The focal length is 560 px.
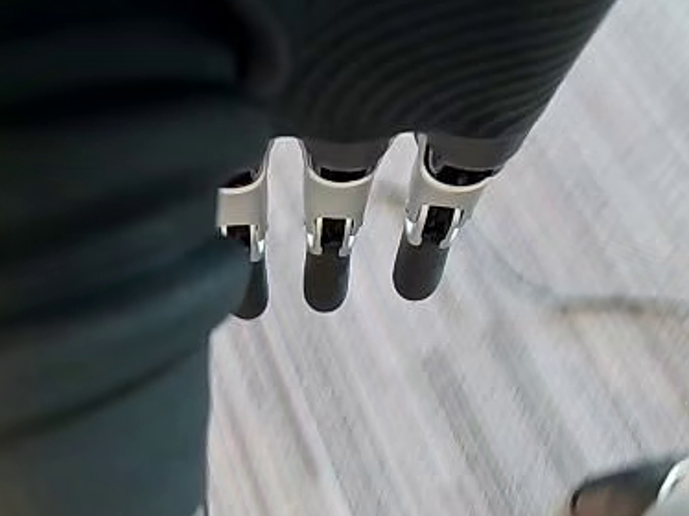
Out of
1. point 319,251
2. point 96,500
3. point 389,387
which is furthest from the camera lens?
point 389,387

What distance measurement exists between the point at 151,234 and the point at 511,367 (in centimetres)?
55.9

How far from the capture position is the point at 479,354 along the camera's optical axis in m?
0.582

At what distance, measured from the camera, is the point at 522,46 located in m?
0.079

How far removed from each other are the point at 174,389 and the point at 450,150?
0.258ft

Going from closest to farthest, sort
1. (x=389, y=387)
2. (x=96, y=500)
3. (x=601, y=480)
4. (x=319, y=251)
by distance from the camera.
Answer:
(x=96, y=500) → (x=319, y=251) → (x=601, y=480) → (x=389, y=387)

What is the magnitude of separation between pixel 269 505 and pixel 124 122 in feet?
2.015

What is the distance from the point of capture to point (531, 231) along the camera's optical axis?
0.604 meters

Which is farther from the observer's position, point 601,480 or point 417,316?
point 417,316

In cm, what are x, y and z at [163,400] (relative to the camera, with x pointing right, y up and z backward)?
(-2.1, -1.6, -6.0)

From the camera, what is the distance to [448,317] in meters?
0.601

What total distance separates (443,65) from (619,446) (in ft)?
1.791

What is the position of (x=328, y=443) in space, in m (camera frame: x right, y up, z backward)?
(-0.016, -0.204, -0.592)

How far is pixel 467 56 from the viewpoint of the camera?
79 millimetres

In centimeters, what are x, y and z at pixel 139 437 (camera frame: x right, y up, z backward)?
(-2.3, -2.0, -5.8)

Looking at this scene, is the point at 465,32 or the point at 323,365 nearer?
the point at 465,32

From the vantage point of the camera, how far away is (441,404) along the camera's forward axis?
0.576m

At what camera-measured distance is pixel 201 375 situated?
0.068 meters

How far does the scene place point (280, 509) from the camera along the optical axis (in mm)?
584

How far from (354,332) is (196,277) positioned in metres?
0.569

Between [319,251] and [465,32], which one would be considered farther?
[319,251]

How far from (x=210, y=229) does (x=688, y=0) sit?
0.704m

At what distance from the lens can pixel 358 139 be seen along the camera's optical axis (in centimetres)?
9.5
